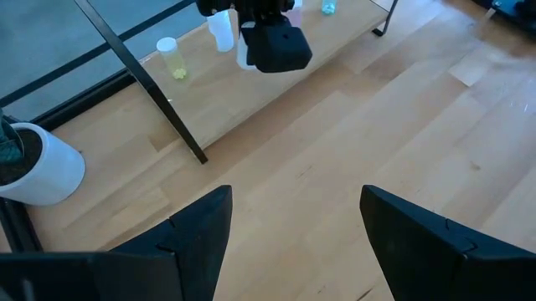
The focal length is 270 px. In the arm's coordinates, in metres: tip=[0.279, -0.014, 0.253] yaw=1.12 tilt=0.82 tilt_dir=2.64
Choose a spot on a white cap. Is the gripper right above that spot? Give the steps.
White cap: pixel (166, 44)
Going straight down, the gripper lands at: (270, 262)
Gap right in the picture: about -0.145 m
Gap up in the picture: about 0.268 m
Picture right, in the arm's axes = (cos(yaw), sin(yaw)) = (cos(1.12), sin(1.12)) = (0.436, 0.900)
Picture up, in the arm's axes = (-sin(yaw), cos(yaw)) = (-0.900, 0.436)
Move = gap right * picture right + gap up * picture up = -0.145 * (0.436, 0.900) + 0.268 * (-0.900, 0.436) = (-0.304, -0.014) m
New position = tip + move = (0.279, -0.014) + (-0.304, -0.014) = (-0.025, -0.028) m
Distance to move = sqrt((-0.304)^2 + (-0.014)^2) = 0.304 m
Lined up (within 0.02 m)? 0.304 >= 0.02, so no
